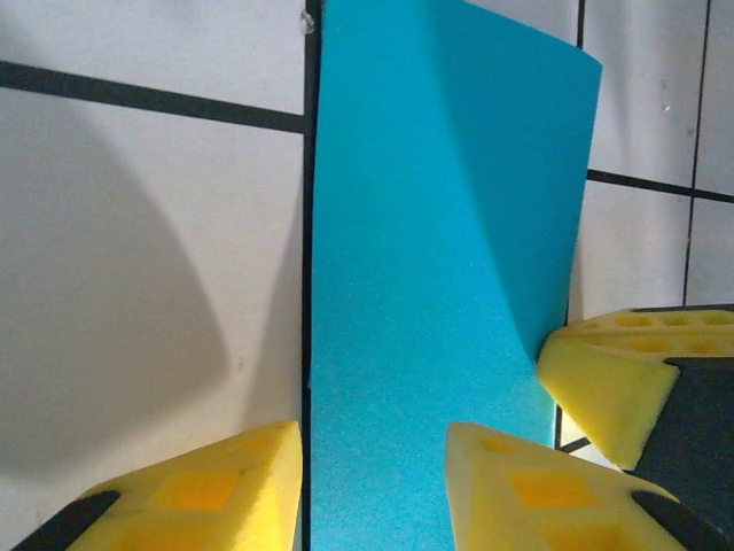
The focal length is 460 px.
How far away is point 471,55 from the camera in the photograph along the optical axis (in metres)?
0.122

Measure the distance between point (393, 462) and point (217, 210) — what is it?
3.06 inches

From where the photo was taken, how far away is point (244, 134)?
0.089 m

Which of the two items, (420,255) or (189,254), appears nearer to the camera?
(189,254)

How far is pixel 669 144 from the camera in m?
0.192

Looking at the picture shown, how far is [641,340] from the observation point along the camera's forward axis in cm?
13.3

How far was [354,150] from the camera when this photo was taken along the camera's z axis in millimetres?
104

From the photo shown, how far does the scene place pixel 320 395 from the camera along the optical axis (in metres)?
0.104

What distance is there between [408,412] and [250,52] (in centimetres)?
9.3

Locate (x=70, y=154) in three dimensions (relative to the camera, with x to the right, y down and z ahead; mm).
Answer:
(-48, -20, 73)

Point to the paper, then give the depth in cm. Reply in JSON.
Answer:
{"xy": [436, 230], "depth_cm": 12.0}

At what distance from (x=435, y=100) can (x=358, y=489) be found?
0.100 meters

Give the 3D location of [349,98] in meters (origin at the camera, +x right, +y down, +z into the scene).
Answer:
(-0.004, -0.040, 0.102)

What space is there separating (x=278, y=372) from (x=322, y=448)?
0.076 ft

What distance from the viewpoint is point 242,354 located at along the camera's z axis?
0.305ft

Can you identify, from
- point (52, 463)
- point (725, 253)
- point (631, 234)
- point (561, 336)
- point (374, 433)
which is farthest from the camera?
point (725, 253)

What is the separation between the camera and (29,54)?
0.069 metres

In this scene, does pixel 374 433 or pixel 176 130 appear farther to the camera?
pixel 374 433
